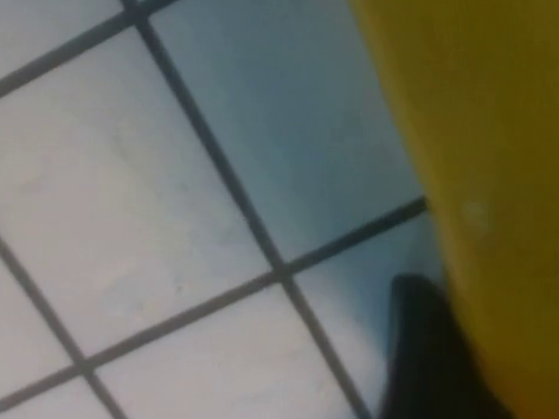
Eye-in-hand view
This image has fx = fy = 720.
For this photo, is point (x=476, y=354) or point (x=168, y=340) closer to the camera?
point (x=476, y=354)
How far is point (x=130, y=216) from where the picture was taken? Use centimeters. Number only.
12.8
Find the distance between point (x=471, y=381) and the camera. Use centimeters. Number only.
8.3
